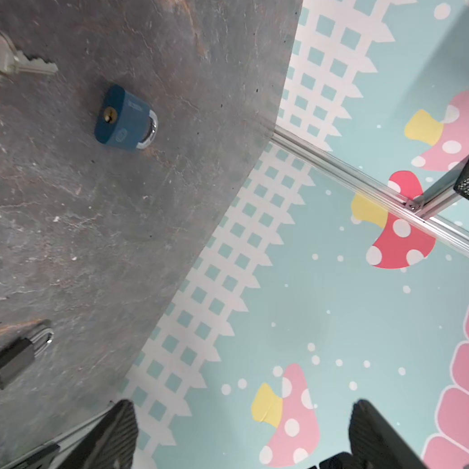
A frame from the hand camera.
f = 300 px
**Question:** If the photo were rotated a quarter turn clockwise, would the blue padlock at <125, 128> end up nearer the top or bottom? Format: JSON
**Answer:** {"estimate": "top"}

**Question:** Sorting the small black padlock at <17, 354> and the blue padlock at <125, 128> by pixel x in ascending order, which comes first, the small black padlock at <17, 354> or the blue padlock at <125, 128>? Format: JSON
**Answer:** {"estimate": "the small black padlock"}

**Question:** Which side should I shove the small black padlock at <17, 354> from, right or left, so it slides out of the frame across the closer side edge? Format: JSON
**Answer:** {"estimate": "right"}

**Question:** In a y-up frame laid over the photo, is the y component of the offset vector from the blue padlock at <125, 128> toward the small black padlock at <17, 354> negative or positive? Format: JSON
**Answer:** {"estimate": "negative"}

